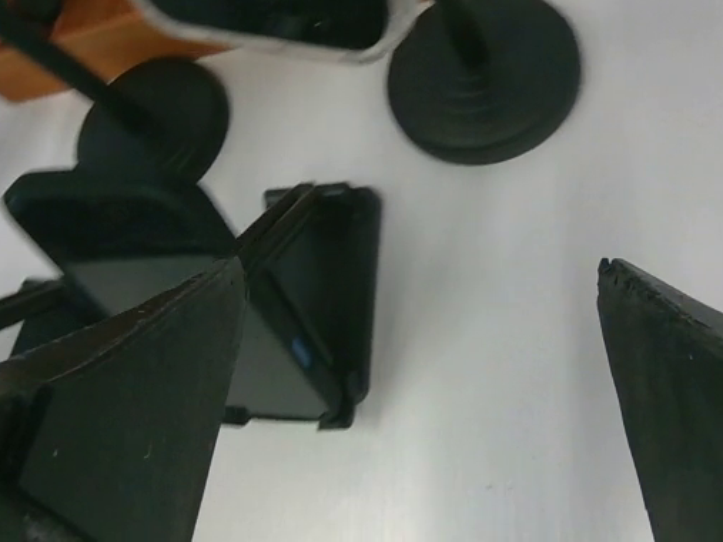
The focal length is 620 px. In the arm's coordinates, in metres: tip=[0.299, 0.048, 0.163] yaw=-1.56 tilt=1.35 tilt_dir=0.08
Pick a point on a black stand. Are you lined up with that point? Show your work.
Black stand: at (485, 60)
Going straight down, the gripper lands at: (520, 379)
Gap right in the image ≈ -0.005 m
Gap up in the image ≈ 0.166 m
Image right, in the arm's axes = (cos(yaw), sin(yaw)) = (cos(-1.56), sin(-1.56)) = (0.011, -1.000)
Image up, in the arm's axes = (-sin(yaw), cos(yaw)) = (1.000, 0.011)
Move = gap right · image right + gap up · image up = -0.005 · (0.011, -1.000) + 0.166 · (1.000, 0.011) = (0.166, 0.007) m
Target = tip + move = (0.299, 0.048) + (0.166, 0.007) = (0.465, 0.055) m
Length of the move = √(0.166² + 0.007²) = 0.166 m
Lined up (within 0.02 m)? 0.166 ≥ 0.02, so no
